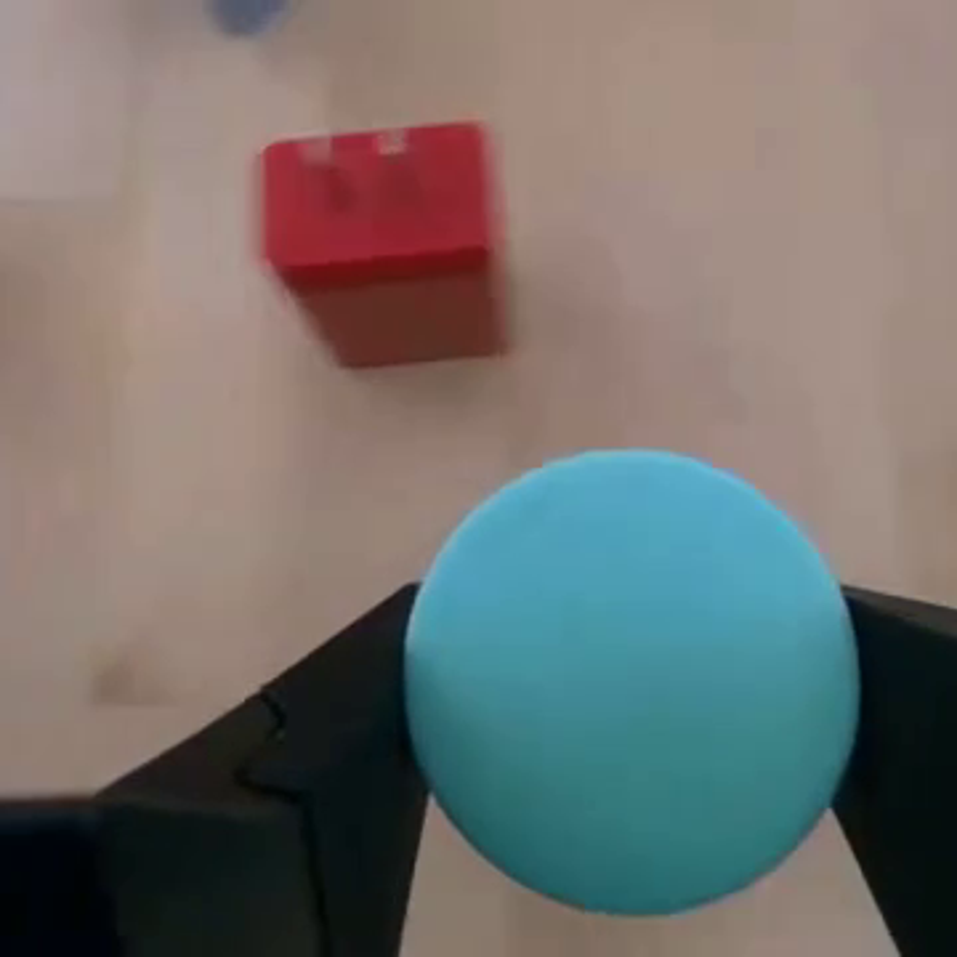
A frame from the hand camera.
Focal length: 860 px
Prompt: A laser rangefinder at the camera fires one pulse that strikes both the red plug block located at (378, 227) and the pale blue block located at (634, 681). Does the reflection off the red plug block located at (378, 227) come back later?
Response: Yes.

Prompt: Pulled directly away from the camera, would the red plug block located at (378, 227) lead the way ahead of the pale blue block located at (634, 681)?
Response: Yes.

Prompt: If a cursor moved straight across the picture from left to right, would it pass the pale blue block located at (634, 681) before the red plug block located at (378, 227)?
Response: No.

Prompt: Between the claim that the pale blue block located at (634, 681) is further left than the red plug block located at (378, 227) and the claim that the red plug block located at (378, 227) is further left than the pale blue block located at (634, 681), which is correct, the first claim or the second claim?
Response: The second claim.

